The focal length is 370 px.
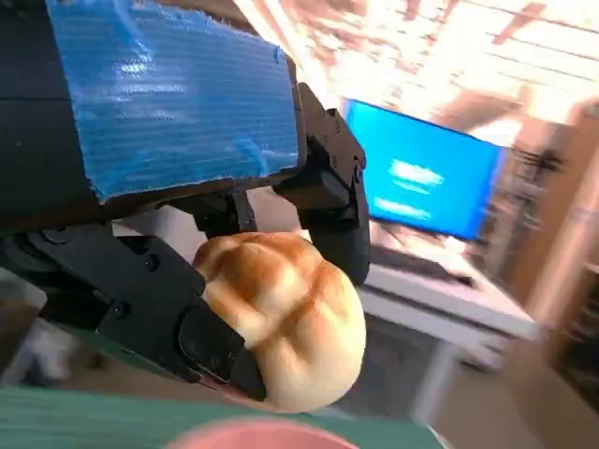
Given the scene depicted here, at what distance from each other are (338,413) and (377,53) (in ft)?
10.162

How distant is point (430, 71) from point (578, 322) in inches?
94.03

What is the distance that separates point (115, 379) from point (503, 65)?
377.7cm

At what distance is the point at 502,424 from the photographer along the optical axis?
72.81 inches

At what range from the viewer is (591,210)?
295.6cm

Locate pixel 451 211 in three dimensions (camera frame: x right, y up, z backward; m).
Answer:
(0.523, 0.051, -1.250)

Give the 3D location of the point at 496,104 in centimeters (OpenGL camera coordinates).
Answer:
(181.4, 112.4, -333.4)

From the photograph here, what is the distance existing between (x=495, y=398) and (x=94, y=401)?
231.5cm

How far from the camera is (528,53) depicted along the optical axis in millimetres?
3241

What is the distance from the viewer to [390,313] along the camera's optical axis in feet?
3.598

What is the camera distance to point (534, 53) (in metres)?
3.230

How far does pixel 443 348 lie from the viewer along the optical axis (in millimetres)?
1310

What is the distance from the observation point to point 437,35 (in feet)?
10.797

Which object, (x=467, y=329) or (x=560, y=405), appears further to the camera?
(x=560, y=405)

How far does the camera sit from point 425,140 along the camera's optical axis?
1188mm

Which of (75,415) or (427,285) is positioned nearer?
(75,415)

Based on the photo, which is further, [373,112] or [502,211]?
[502,211]
